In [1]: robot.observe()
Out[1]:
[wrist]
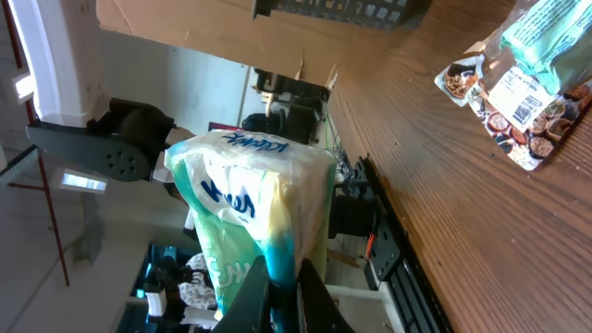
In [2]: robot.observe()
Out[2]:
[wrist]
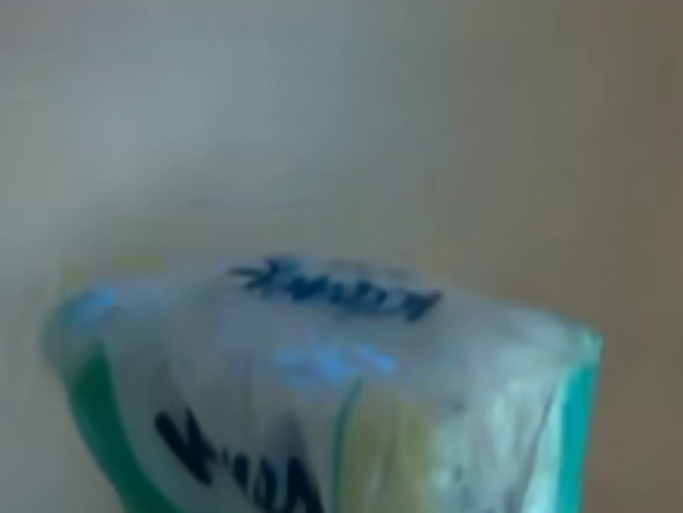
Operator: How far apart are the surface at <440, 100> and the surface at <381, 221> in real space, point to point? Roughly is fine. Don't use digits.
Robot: four centimetres
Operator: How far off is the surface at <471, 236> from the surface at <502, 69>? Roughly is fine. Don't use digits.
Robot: six centimetres
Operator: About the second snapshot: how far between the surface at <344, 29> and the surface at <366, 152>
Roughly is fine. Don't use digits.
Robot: four centimetres
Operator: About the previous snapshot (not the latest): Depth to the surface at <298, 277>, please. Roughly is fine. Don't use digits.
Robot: eight centimetres
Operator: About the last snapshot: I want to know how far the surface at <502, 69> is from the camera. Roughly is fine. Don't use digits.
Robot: thirty-three centimetres
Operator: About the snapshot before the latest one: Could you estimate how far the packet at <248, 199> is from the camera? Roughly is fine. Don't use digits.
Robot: eight centimetres
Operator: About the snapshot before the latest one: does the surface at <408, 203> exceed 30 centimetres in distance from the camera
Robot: yes
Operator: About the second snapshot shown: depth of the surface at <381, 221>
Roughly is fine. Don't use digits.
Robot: thirty-three centimetres
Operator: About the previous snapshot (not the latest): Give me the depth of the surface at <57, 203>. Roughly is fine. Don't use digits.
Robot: three hundred eighty-nine centimetres
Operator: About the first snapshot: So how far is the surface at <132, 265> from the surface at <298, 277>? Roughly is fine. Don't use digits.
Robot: five hundred twenty-two centimetres
